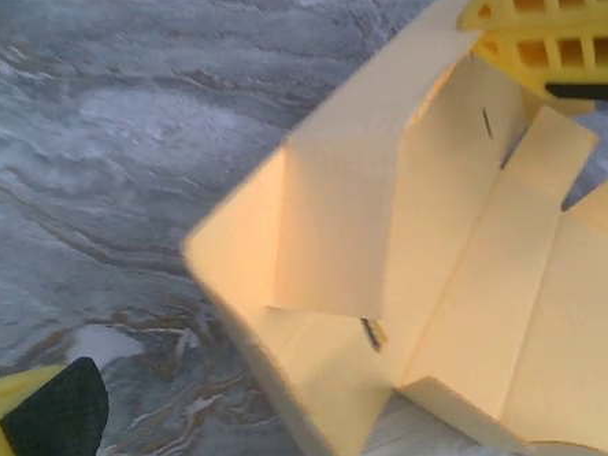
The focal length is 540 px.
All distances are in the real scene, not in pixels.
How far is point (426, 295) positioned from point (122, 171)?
0.135m

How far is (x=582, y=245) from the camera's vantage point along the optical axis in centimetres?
25.4

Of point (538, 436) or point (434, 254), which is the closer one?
point (538, 436)

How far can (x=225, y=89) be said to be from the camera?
0.279 m

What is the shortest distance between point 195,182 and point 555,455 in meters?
0.171

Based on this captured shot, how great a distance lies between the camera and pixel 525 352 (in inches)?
8.37

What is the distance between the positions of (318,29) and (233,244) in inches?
9.90

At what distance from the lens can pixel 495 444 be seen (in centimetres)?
18.6

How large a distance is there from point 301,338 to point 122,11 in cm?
23.6

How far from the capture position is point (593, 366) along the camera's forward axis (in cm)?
21.3

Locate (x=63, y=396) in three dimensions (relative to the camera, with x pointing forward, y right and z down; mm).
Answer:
(89, -37, 26)

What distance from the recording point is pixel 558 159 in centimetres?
27.9

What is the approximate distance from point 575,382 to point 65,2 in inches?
12.30

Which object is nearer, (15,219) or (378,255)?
(378,255)

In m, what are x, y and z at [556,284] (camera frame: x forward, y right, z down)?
(0.237, 0.115, 0.026)

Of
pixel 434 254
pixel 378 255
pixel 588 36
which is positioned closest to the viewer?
pixel 378 255

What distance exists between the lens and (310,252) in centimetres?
13.5

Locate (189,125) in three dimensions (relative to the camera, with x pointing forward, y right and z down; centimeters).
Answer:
(25.7, -5.4, -4.9)

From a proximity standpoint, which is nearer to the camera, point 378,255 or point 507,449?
point 378,255

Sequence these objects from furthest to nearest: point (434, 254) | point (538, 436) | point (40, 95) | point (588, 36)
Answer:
point (40, 95), point (434, 254), point (538, 436), point (588, 36)

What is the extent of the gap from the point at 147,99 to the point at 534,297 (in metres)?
0.201

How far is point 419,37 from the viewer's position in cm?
17.4

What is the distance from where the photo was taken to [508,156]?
284 millimetres
